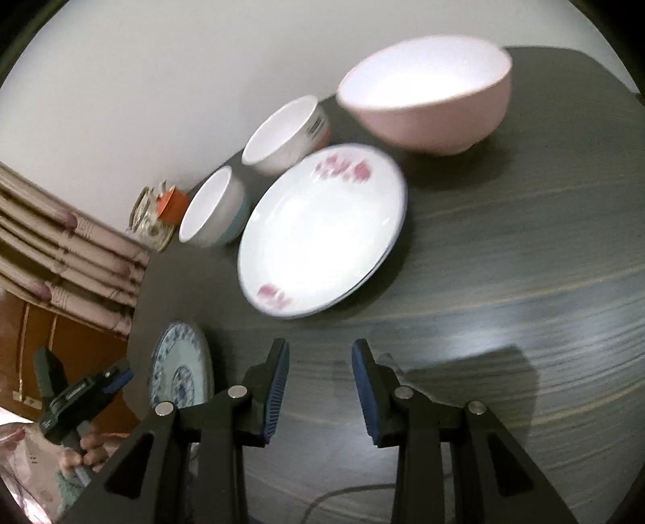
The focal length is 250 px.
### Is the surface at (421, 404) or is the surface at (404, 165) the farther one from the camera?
surface at (404, 165)

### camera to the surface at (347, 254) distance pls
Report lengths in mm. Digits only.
200

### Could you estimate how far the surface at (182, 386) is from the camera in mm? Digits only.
262

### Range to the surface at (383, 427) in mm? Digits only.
64

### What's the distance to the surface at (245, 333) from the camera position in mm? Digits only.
243

